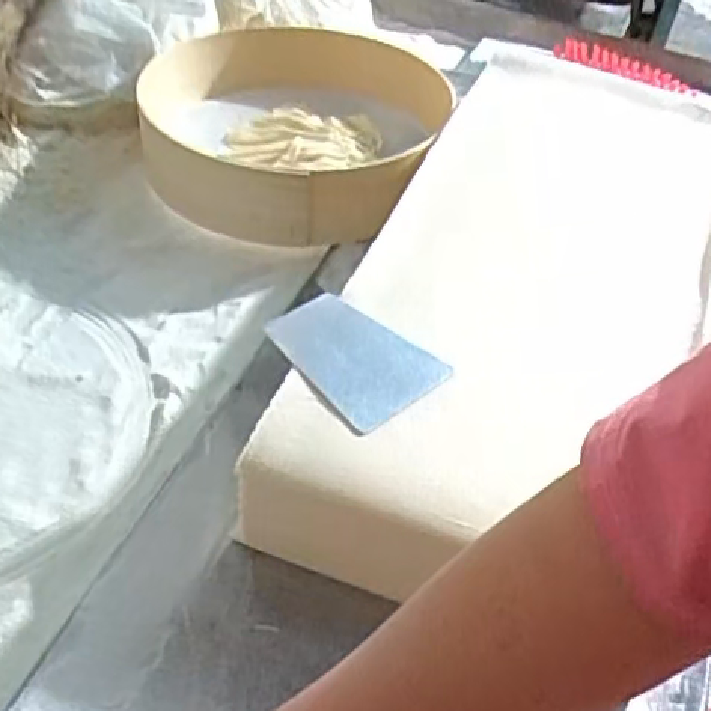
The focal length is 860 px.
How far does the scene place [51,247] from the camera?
29.97 inches

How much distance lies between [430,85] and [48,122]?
398 millimetres

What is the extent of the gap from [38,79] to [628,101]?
57.9cm

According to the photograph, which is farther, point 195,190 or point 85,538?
point 195,190

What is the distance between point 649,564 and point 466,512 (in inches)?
8.22

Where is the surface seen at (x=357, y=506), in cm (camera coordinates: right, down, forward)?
(0.1, 8.6, 48.8)

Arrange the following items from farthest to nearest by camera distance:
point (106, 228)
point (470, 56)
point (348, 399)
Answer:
point (470, 56) → point (106, 228) → point (348, 399)

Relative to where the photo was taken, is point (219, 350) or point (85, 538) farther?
point (219, 350)

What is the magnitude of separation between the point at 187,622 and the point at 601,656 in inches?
10.95

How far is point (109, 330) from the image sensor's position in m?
0.699

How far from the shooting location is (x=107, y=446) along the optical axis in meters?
0.609

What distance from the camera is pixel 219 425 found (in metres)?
0.612

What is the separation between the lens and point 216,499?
566mm

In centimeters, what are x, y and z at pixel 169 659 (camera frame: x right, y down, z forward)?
(-10.4, 17.0, 48.0)

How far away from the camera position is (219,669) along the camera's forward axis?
0.481 m

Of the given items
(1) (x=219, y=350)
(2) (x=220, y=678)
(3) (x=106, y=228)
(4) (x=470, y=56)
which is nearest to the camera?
(2) (x=220, y=678)

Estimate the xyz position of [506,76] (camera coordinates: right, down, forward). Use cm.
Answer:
(15.2, -27.9, 87.7)

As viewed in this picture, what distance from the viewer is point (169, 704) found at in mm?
463

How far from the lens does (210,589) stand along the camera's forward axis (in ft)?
1.701

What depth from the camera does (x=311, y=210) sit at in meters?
0.769

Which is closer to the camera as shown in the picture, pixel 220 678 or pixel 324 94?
pixel 220 678

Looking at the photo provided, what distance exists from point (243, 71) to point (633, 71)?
565 millimetres

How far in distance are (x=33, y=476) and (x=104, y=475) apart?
0.045 m
